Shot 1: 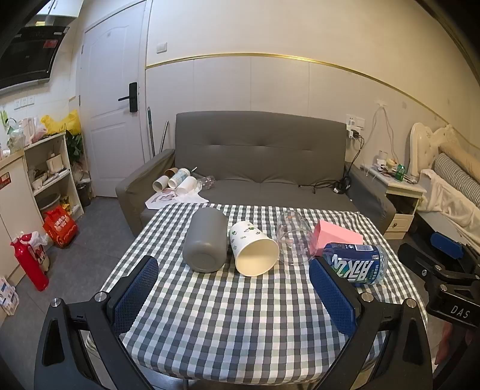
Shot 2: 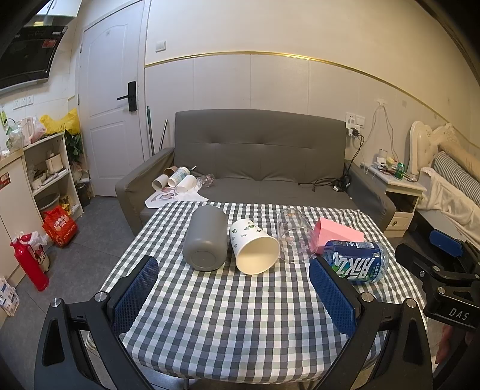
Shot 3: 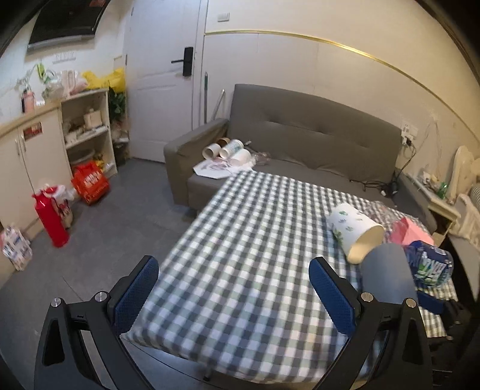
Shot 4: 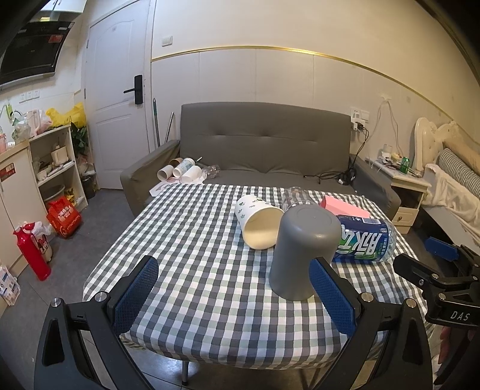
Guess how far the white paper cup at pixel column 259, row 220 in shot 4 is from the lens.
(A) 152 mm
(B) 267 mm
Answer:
B
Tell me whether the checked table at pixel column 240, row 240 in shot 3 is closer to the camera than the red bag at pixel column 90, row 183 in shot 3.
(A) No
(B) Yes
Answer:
B
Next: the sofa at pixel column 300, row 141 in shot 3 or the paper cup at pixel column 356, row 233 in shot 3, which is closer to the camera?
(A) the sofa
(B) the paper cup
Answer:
B
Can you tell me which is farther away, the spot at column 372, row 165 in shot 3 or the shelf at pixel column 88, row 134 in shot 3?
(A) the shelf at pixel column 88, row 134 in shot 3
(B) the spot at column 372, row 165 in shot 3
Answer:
A
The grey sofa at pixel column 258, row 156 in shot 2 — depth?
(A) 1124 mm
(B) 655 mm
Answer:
A
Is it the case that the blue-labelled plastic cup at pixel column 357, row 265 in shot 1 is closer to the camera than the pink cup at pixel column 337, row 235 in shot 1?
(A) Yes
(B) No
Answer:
A
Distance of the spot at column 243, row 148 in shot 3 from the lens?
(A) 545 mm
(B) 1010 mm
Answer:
B
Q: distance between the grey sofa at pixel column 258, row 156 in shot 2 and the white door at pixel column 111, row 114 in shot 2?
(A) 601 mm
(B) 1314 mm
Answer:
B
